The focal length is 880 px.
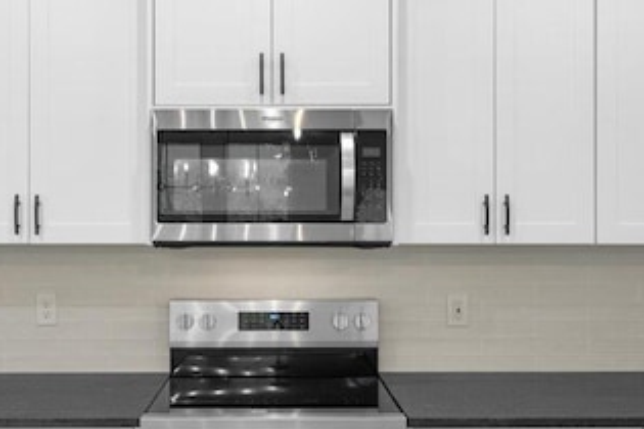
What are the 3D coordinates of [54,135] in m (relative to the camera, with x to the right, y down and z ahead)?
(-0.82, -0.24, 2.65)

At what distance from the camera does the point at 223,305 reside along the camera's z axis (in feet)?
9.50

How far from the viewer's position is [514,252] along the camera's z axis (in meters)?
3.07

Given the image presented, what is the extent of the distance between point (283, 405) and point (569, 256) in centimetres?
118

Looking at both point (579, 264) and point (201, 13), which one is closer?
point (201, 13)

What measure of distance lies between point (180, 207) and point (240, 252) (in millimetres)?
461

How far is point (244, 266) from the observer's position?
118 inches

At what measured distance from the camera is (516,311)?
3071 mm

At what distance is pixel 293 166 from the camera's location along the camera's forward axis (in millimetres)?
2598

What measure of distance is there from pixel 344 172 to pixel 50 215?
91 centimetres

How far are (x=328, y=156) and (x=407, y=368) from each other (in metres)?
0.88

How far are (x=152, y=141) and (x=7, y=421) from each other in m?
0.89

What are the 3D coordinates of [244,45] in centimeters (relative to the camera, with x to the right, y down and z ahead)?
(-23, -50, 260)

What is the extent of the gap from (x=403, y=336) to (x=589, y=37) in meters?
1.13

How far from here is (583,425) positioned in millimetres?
2410

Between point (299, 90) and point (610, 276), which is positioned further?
point (610, 276)

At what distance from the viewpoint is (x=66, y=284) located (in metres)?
2.98

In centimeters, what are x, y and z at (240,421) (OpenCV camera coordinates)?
(-22, 56, 234)

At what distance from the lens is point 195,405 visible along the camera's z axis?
2.50m

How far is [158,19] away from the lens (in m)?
2.58

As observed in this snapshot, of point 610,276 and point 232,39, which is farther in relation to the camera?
point 610,276
